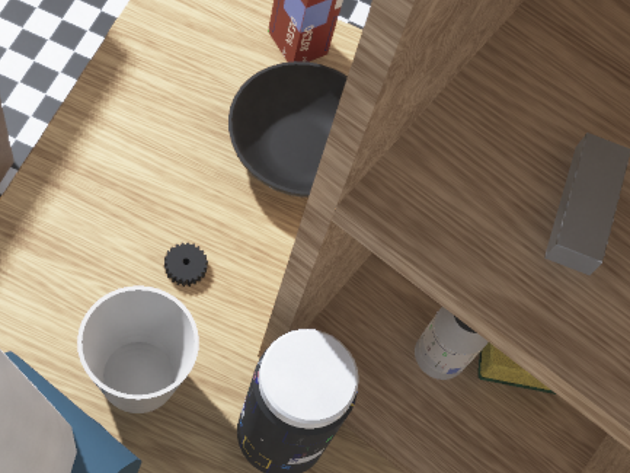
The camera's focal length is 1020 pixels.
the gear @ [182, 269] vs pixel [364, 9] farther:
pixel [364, 9]
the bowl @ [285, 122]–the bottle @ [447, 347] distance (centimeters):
27
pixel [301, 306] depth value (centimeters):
71
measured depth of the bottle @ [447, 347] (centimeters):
76
